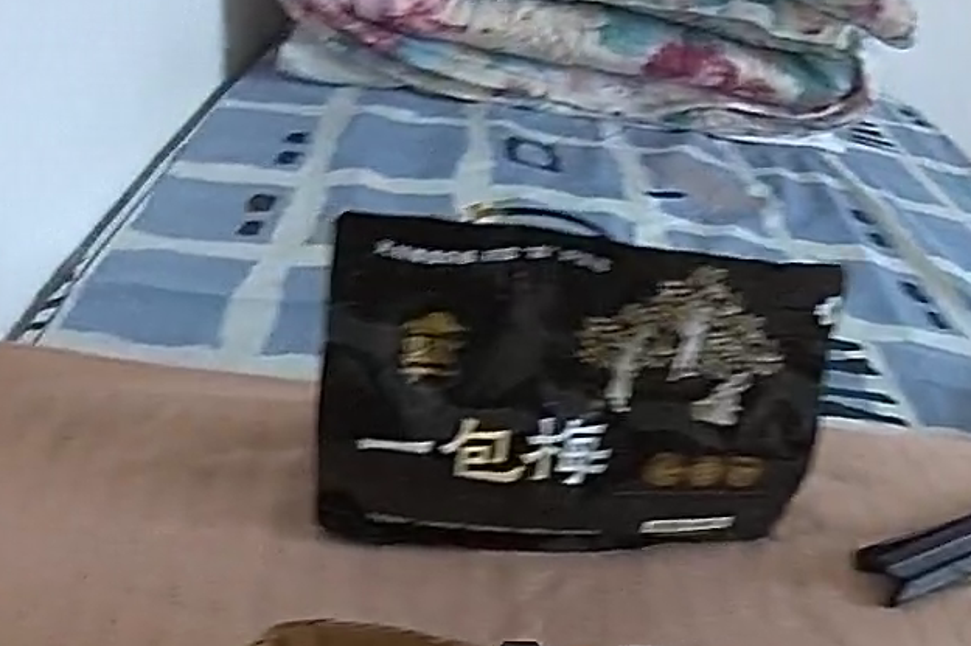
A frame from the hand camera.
[request] how long is the thing, the black snack bag
[reply] About 22.9 cm.
[request] Compute the depth of the black snack bag in camera coordinates.
[reply] Looks like 41.5 cm.
